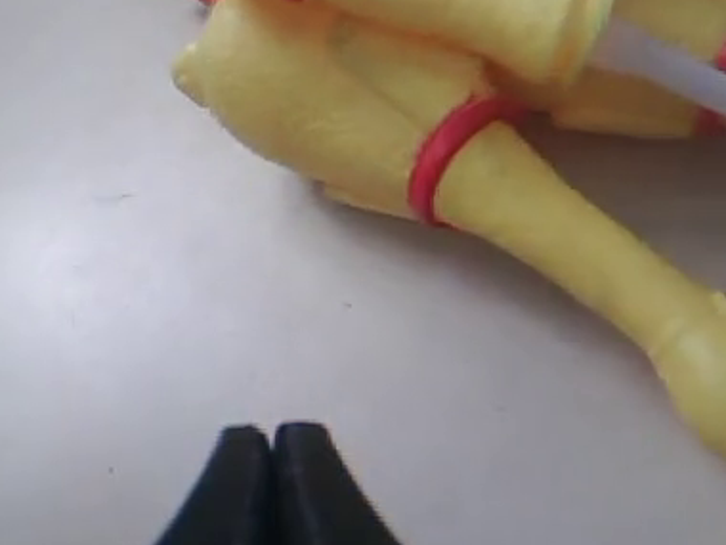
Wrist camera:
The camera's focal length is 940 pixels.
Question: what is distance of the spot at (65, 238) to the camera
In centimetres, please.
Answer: About 42.4 centimetres from the camera.

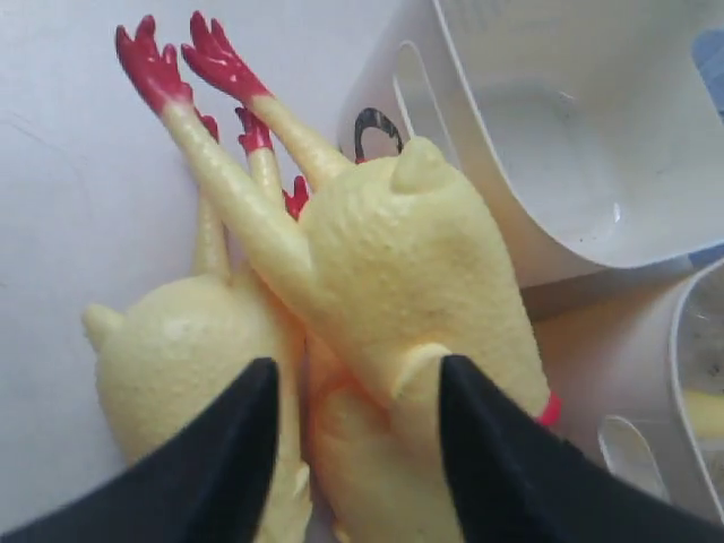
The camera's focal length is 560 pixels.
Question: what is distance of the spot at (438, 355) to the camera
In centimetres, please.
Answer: About 18.9 centimetres from the camera.

